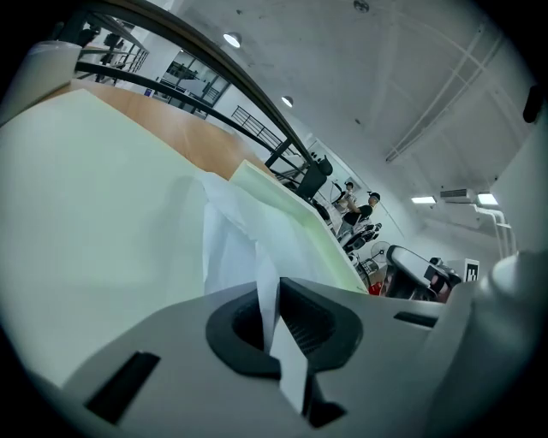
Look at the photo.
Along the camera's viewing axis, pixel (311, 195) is 170 centimetres out.
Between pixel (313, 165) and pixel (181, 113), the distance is 136 centimetres.
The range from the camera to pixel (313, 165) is 140 centimetres.
